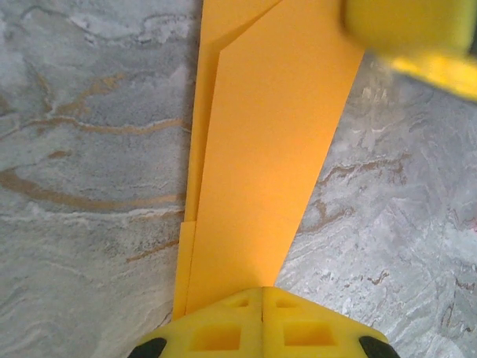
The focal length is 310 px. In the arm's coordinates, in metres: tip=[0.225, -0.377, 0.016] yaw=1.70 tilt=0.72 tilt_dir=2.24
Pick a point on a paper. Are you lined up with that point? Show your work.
Paper: at (280, 78)
Where the gripper would land if lowered vertically: (254, 302)
Error right in the image ≈ 0.004 m
Error up in the image ≈ 0.066 m
Image right, in the arm's axes = (cos(yaw), sin(yaw)) = (cos(1.70), sin(1.70)) = (-0.129, 0.992)
Image up, in the arm's axes = (-sin(yaw), cos(yaw)) = (-0.992, -0.129)
Move = error right * image right + error up * image up = 0.004 * (-0.129, 0.992) + 0.066 * (-0.992, -0.129) = (-0.066, -0.005) m
Target = tip + move = (0.225, -0.377) + (-0.066, -0.005) = (0.159, -0.382) m
Length of the move = sqrt((-0.066)^2 + (-0.005)^2) = 0.066 m
Lined up (within 0.02 m)? 0.066 >= 0.02, so no
